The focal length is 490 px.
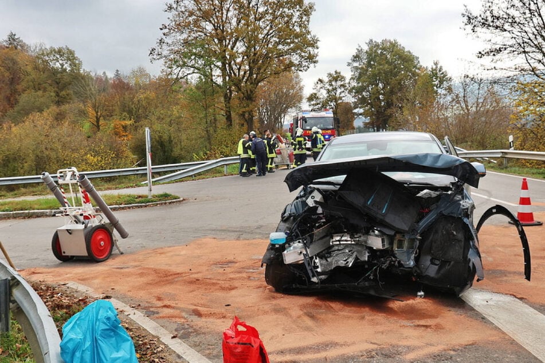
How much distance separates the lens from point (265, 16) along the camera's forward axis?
36469 mm

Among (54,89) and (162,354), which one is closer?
(162,354)

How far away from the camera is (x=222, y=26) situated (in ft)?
116

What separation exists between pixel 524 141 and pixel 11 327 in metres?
23.6

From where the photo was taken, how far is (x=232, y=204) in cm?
1397

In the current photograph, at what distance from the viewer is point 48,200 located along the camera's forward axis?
1627 centimetres

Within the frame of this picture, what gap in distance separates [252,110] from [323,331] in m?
33.6

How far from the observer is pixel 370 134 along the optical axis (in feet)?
24.6

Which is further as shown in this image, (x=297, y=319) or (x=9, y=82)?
(x=9, y=82)

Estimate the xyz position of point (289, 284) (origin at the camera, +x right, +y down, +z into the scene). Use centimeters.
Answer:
(19, 116, 558)

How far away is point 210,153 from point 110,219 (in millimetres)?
22079

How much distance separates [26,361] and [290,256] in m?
2.68

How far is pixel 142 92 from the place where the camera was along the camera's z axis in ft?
141

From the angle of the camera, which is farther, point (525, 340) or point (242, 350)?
point (525, 340)

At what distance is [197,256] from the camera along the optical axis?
793 cm

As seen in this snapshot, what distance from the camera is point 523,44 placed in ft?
68.4

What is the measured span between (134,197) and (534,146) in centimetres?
1739

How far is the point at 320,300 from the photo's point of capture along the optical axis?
534cm

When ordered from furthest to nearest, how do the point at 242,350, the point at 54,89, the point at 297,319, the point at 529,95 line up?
1. the point at 54,89
2. the point at 529,95
3. the point at 297,319
4. the point at 242,350

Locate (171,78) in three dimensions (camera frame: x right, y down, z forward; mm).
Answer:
(-7102, -7243, 34844)

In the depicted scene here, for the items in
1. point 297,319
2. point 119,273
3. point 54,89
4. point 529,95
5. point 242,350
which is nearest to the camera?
point 242,350

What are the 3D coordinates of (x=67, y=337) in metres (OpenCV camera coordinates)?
(-1.21, 0.93, 2.93)

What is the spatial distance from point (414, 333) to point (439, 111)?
2851 centimetres
